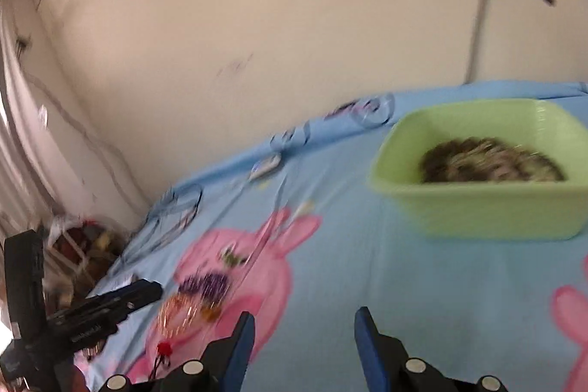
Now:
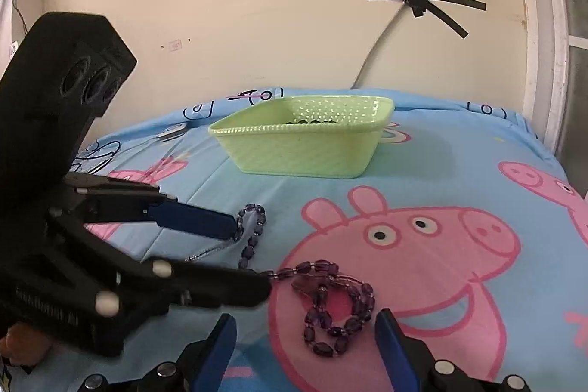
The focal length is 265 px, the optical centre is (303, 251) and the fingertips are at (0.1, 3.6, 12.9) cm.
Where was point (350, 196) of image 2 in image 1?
out of view
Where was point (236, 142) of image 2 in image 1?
[431, 205]
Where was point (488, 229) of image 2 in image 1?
out of view
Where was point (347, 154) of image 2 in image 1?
[574, 214]
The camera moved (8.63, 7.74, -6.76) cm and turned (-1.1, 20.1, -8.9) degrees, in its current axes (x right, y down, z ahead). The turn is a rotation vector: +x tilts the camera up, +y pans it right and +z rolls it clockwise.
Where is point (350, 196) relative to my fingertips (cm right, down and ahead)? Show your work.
Same point in image 1: out of view, so can't triangulate
Depth by eye: about 20.2 cm
Right of the camera = (x - centre x) * depth / focal length = (350 - 303) * 20.2 / 265 = 3.6 cm
Down from the camera = (y - centre y) * depth / focal length = (196 - 251) * 20.2 / 265 = -4.2 cm
Offset = (right, down, depth) - fingertips = (3.6, -4.2, 20.2) - (0.1, 3.6, 12.9) = (3.5, -7.8, 7.3) cm
If I closed now, would that point be between the fingertips? no
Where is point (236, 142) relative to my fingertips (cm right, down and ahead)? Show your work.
Same point in image 1: (431, 205)
Lens distortion: too large to triangulate
Depth by eye: about 21.9 cm
Right of the camera: about -6.0 cm
Down from the camera: about -9.9 cm
Offset = (right, down, depth) - fingertips = (-6.0, -9.9, 21.9) - (0.1, 3.6, 12.9) = (-6.1, -13.5, 9.0) cm
If I closed now, would that point be between the fingertips? no
